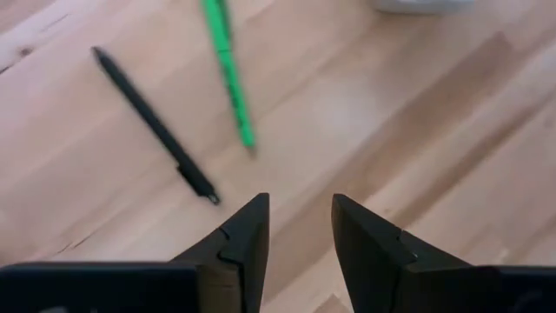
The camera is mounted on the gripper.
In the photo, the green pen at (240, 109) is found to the left of the gripper.
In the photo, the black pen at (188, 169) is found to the left of the gripper.
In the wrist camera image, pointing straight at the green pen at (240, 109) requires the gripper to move up.
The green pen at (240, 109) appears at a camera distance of 216 millimeters.
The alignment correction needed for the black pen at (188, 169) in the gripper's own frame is 81 millimeters left and 26 millimeters down.
